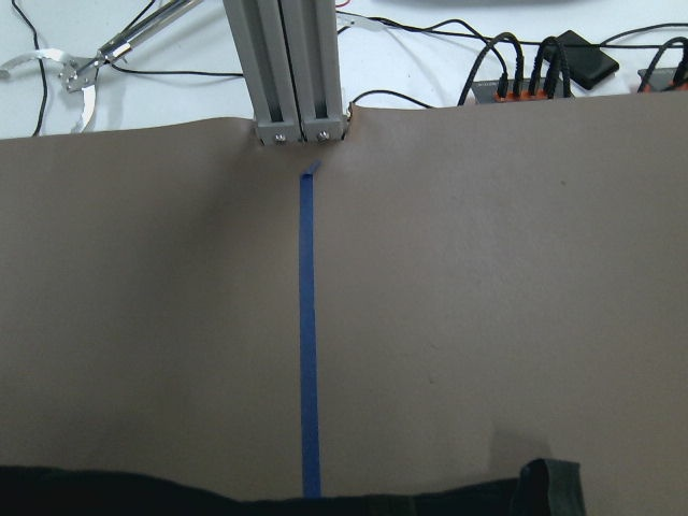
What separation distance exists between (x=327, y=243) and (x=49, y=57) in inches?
17.82

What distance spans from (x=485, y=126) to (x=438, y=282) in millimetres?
137

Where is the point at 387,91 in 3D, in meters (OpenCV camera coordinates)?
(0.046, -0.179, 0.540)

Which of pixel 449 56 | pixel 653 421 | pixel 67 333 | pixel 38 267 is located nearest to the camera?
pixel 653 421

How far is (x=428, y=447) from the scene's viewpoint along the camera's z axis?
0.921 feet

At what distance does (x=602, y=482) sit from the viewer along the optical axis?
26.9cm

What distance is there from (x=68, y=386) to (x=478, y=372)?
0.250m

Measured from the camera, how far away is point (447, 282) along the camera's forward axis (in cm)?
32.5

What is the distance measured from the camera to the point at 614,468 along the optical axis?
0.892 ft

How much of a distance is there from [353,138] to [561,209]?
158 mm

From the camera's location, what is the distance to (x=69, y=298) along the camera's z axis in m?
0.331

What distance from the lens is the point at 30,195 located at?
0.369 metres

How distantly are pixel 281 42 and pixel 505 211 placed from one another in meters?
0.185

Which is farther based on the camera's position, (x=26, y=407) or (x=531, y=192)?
(x=531, y=192)

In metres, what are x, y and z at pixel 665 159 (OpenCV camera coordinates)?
(0.233, -0.070, 0.361)

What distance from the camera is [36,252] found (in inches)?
13.68

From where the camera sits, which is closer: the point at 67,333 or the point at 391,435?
the point at 391,435

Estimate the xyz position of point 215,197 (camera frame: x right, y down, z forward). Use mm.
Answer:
(-94, -43, 361)

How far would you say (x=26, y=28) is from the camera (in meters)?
0.613

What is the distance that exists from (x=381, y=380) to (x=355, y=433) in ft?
0.113

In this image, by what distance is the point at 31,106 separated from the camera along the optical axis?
0.551 m

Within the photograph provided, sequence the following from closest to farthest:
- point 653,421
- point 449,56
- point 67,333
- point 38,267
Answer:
point 653,421
point 67,333
point 38,267
point 449,56

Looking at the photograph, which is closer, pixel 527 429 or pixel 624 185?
pixel 527 429
